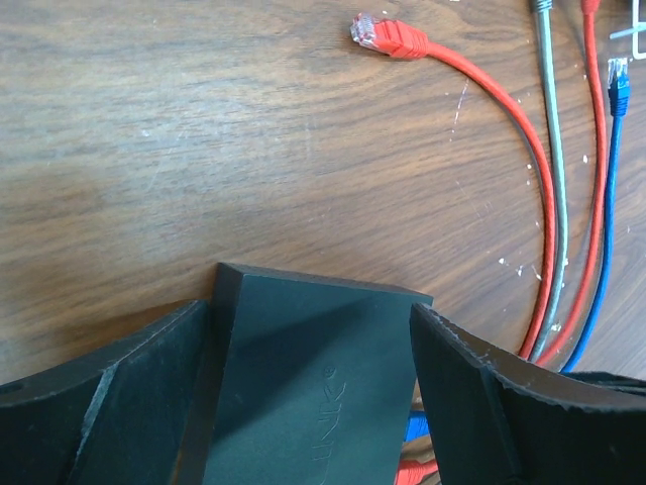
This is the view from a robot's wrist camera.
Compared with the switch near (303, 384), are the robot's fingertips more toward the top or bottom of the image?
Top.
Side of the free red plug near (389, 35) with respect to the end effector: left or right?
Right.
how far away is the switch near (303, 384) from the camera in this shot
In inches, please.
5.8 inches.
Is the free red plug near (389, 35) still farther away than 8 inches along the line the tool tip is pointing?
Nope.
